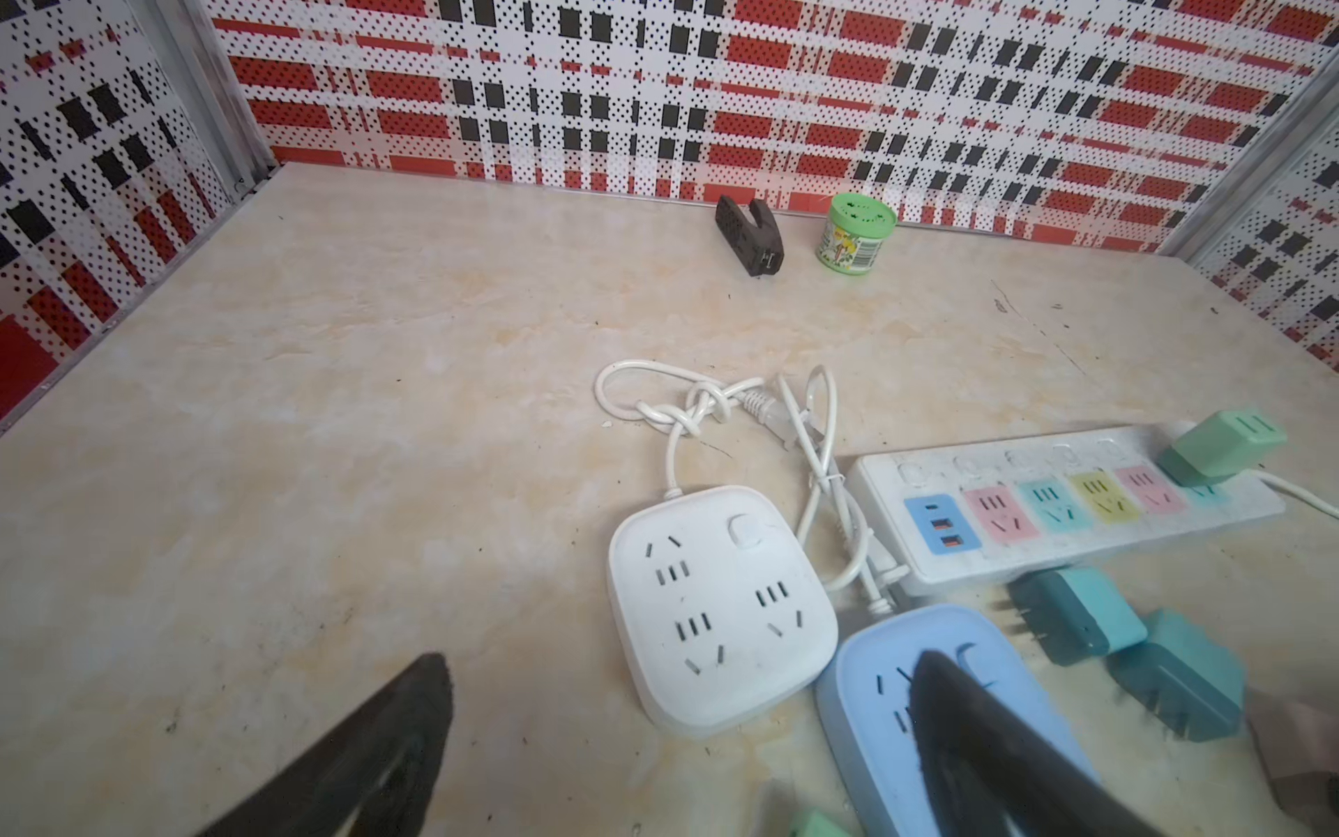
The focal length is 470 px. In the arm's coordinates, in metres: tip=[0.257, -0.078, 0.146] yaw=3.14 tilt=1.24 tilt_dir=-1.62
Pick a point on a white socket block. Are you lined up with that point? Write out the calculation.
White socket block: pixel (722, 608)
Where the gripper would land if lowered straight down: (629, 798)
Error right in the image ≈ 0.038 m
Error up in the image ≈ 0.062 m
Image right, in the arm's axes = (cos(yaw), sin(yaw)) = (cos(3.14), sin(3.14)) = (-1.000, 0.002)
Image up, in the arm's axes = (-sin(yaw), cos(yaw)) = (-0.002, -1.000)
Move = error right × image right + error up × image up = 0.038 × (-1.000, 0.002) + 0.062 × (-0.002, -1.000) = (-0.038, -0.062) m
Goal = tip + move = (0.257, -0.078) + (-0.038, -0.062) = (0.219, -0.140) m
Distance to move = √((-0.038)² + (-0.062)²) = 0.073 m
Lined up (within 0.02 m)? 0.073 ≥ 0.02, so no
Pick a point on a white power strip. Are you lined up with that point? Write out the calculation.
White power strip: pixel (983, 513)
Where the gripper would land if lowered straight down: (629, 798)
Error right in the image ≈ 0.200 m
Error up in the image ≈ 0.122 m
Image right, in the arm's axes = (cos(yaw), sin(yaw)) = (cos(3.14), sin(3.14)) = (-1.000, 0.002)
Image up, in the arm's axes = (-sin(yaw), cos(yaw)) = (-0.002, -1.000)
Move = error right × image right + error up × image up = 0.200 × (-1.000, 0.002) + 0.122 × (-0.002, -1.000) = (-0.200, -0.122) m
Goal = tip + move = (0.257, -0.078) + (-0.200, -0.122) = (0.057, -0.200) m
Distance to move = √((-0.200)² + (-0.122)²) = 0.234 m
Lined up (within 0.02 m)? 0.234 ≥ 0.02, so no
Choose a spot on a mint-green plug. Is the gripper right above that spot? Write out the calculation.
Mint-green plug: pixel (1234, 437)
Where the gripper would land if lowered straight down: (629, 798)
Error right in the image ≈ 0.356 m
Error up in the image ≈ 0.157 m
Image right, in the arm's axes = (cos(yaw), sin(yaw)) = (cos(3.14), sin(3.14)) = (-1.000, 0.002)
Image up, in the arm's axes = (-sin(yaw), cos(yaw)) = (-0.002, -1.000)
Move = error right × image right + error up × image up = 0.356 × (-1.000, 0.002) + 0.157 × (-0.002, -1.000) = (-0.356, -0.156) m
Goal = tip + move = (0.257, -0.078) + (-0.356, -0.156) = (-0.099, -0.234) m
Distance to move = √((-0.356)² + (-0.156)²) = 0.389 m
Lined up (within 0.02 m)? 0.389 ≥ 0.02, so no
